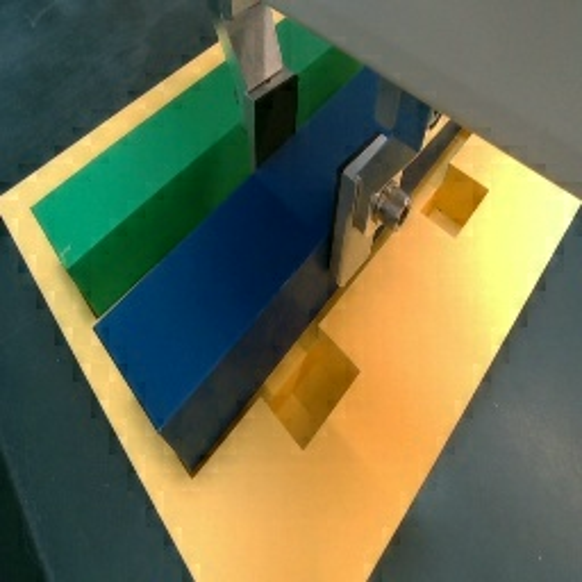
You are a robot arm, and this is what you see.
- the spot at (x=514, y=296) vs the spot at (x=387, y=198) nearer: The spot at (x=387, y=198)
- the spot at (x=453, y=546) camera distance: 15.8 cm
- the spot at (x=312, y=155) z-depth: 13.9 cm
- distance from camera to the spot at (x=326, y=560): 11.2 cm
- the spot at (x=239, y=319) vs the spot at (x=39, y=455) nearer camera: The spot at (x=239, y=319)
